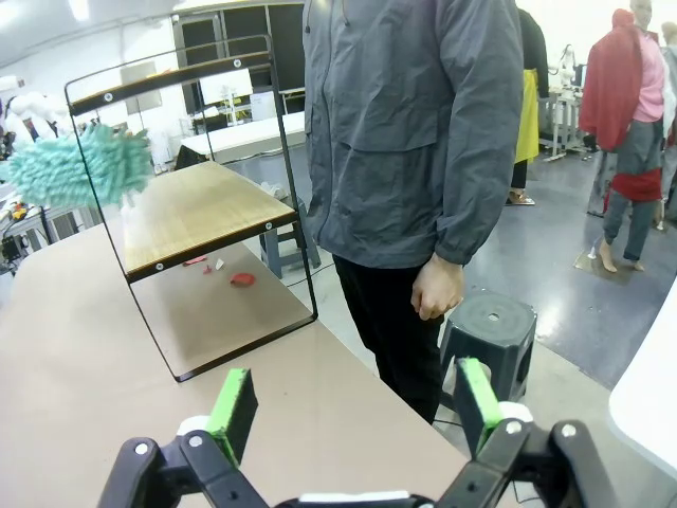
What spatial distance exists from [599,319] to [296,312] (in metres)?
1.64

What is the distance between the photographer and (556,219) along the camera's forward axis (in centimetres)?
239.5

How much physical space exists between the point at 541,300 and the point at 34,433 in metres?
1.99

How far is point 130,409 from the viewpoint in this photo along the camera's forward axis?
0.42 m

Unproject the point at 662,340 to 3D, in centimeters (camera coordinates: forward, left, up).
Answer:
(34.3, -40.9, -9.2)

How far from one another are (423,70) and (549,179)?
3193 millimetres

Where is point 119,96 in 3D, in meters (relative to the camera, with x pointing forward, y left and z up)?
(0.312, 0.208, 0.164)

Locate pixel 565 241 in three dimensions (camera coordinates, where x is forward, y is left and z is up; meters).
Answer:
(2.141, -1.479, 0.150)

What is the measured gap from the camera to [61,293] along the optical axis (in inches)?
30.50

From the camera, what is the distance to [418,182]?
0.58 m

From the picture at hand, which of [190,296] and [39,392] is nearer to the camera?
[39,392]

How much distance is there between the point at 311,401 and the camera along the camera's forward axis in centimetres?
39.9

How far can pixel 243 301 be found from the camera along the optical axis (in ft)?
1.97

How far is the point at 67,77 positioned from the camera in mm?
4302

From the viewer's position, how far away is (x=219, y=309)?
1.942 ft

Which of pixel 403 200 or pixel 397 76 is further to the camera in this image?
pixel 403 200

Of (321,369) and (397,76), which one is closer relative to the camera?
(321,369)

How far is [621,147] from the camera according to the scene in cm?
146.0

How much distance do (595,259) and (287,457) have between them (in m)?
2.25

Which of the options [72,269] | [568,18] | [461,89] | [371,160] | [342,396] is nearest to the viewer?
[342,396]

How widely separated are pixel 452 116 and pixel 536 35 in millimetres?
2236

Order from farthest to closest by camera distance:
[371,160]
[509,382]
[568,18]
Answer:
1. [568,18]
2. [509,382]
3. [371,160]

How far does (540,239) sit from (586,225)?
1.394 feet
